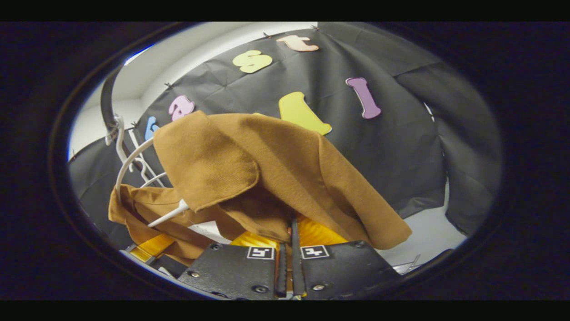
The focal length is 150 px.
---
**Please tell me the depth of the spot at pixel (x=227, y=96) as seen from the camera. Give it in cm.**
79 centimeters

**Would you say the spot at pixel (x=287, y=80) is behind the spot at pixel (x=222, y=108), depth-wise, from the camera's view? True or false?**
False

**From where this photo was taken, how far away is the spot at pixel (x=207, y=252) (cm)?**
6 centimeters

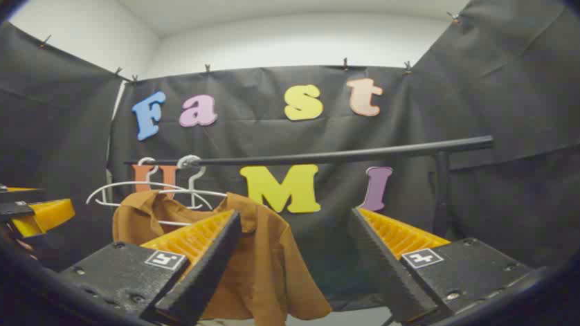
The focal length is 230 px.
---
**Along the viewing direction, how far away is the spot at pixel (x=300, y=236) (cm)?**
108 centimeters

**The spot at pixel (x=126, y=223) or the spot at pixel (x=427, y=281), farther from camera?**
The spot at pixel (x=126, y=223)

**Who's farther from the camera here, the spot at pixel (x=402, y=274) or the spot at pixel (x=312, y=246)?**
The spot at pixel (x=312, y=246)

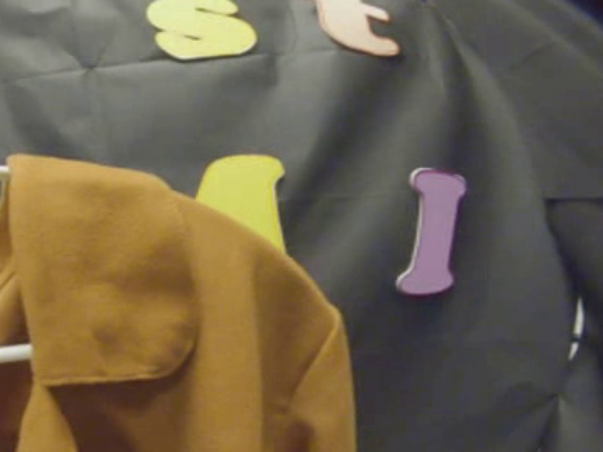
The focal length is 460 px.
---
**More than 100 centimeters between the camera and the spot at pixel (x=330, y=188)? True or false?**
False

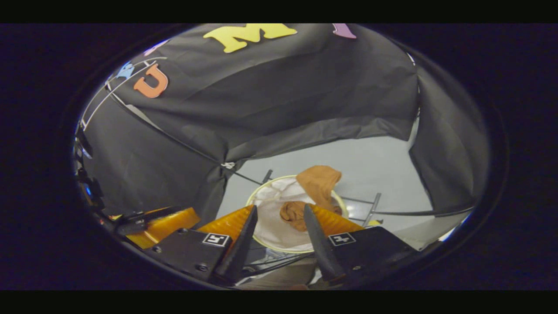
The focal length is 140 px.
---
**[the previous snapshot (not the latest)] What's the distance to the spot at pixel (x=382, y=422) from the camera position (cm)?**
87 centimeters

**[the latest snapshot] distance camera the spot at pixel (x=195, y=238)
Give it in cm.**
8 centimeters

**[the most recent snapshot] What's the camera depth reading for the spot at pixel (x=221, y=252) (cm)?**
7 centimeters

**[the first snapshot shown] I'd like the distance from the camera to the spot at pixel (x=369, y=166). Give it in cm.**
76 centimeters

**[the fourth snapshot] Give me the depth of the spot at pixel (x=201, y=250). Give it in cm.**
7 centimeters

